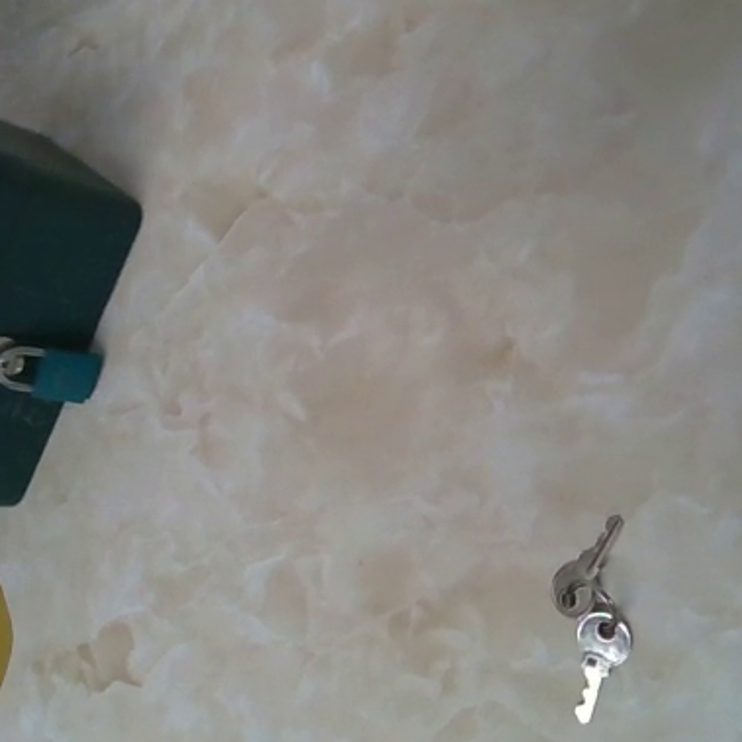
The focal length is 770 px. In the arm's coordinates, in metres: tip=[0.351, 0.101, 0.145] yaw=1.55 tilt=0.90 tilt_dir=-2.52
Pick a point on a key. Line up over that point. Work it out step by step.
Key: pixel (594, 609)
Where the gripper would land: (696, 545)
Error right in the picture ≈ -0.029 m
Error up in the picture ≈ -0.018 m
Picture right, in the arm's axes = (cos(yaw), sin(yaw)) = (cos(1.55), sin(1.55)) = (0.021, 1.000)
Picture up, in the arm's axes = (-sin(yaw), cos(yaw)) = (-1.000, 0.021)
Move = error right * picture right + error up * picture up = -0.029 * (0.021, 1.000) + (-0.018) * (-1.000, 0.021) = (0.017, -0.029) m
Goal = tip + move = (0.351, 0.101) + (0.017, -0.029) = (0.368, 0.072) m
Length of the move = sqrt(0.017^2 + (-0.029)^2) = 0.034 m
Lined up before the move (within 0.02 m)? 0.034 >= 0.02, so no
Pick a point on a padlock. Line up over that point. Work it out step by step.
Padlock: pixel (57, 371)
Where the gripper would land: (696, 545)
Error right in the picture ≈ -0.263 m
Error up in the picture ≈ 0.069 m
Picture right, in the arm's axes = (cos(yaw), sin(yaw)) = (cos(1.55), sin(1.55)) = (0.021, 1.000)
Picture up, in the arm's axes = (-sin(yaw), cos(yaw)) = (-1.000, 0.021)
Move = error right * picture right + error up * picture up = -0.263 * (0.021, 1.000) + 0.069 * (-1.000, 0.021) = (-0.075, -0.262) m
Goal = tip + move = (0.351, 0.101) + (-0.075, -0.262) = (0.276, -0.161) m
Length of the move = sqrt((-0.075)^2 + (-0.262)^2) = 0.273 m
Lined up before the move (within 0.02 m)? 0.273 >= 0.02, so no
